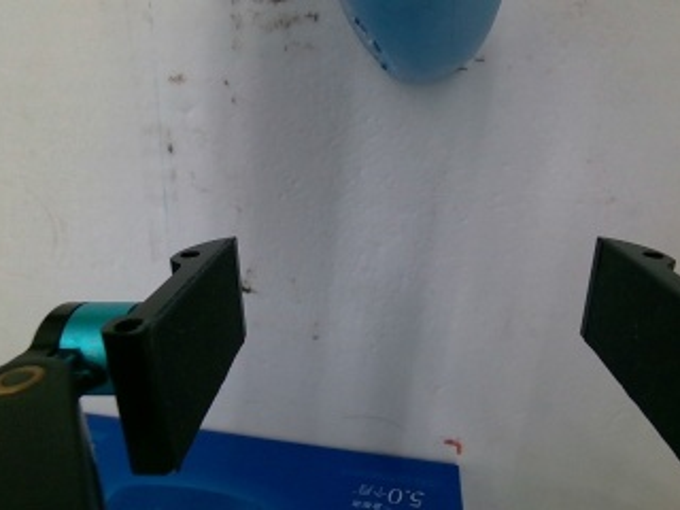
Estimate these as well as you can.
From the lens, pixel (213, 83) is about 215 millimeters away.
As far as I can tell, pixel (385, 313) is 229 millimeters from the camera.
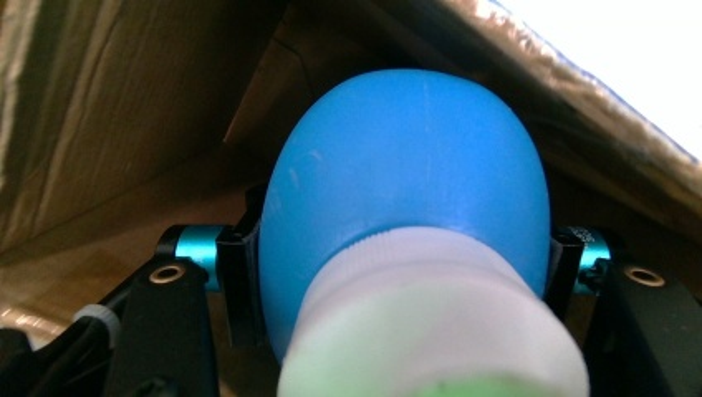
From the lens, pixel (444, 202) is about 67 millimeters away.
As far as I can tell, pixel (133, 253) is 102 millimeters from the camera.
